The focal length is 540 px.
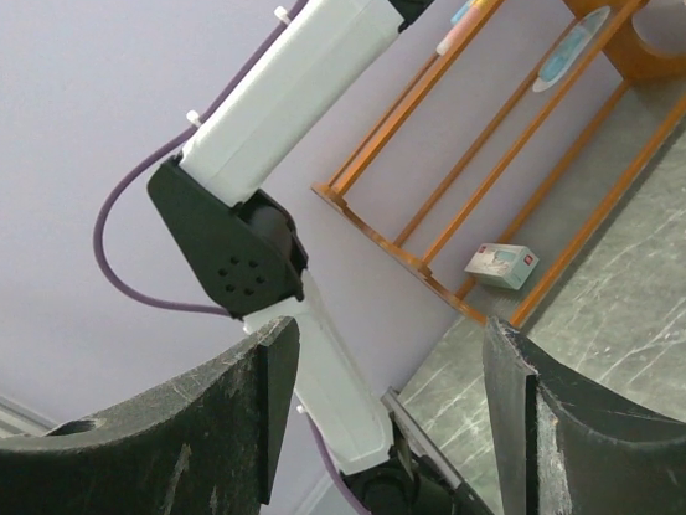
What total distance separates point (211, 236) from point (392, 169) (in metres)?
0.448

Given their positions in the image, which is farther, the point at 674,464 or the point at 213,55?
the point at 213,55

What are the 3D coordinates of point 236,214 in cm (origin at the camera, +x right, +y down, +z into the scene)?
(-7.7, -3.2, 41.3)

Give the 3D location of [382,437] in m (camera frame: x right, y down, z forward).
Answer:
(0.037, 0.166, 0.493)

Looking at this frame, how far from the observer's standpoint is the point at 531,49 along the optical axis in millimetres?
820

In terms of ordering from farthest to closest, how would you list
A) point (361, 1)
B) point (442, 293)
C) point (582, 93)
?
point (582, 93) > point (442, 293) > point (361, 1)

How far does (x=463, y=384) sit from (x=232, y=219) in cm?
45.0

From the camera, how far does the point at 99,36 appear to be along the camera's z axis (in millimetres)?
698

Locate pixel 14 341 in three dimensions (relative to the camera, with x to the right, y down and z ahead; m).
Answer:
(-0.410, 0.107, 0.728)

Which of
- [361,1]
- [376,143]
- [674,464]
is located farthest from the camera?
[376,143]

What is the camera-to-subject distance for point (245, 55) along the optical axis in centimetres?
73.4

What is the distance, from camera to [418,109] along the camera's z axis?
0.795 meters

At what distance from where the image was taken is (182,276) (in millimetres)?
755

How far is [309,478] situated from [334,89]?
0.671 m

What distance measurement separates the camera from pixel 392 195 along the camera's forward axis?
0.803 meters

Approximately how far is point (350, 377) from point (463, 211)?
0.299m

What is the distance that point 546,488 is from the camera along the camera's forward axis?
0.253 ft

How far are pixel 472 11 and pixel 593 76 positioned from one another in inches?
11.17

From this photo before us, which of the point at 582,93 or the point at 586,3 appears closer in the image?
the point at 586,3

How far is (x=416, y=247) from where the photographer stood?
800 millimetres

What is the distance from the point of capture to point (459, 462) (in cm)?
62.5

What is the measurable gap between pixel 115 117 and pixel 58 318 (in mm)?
267
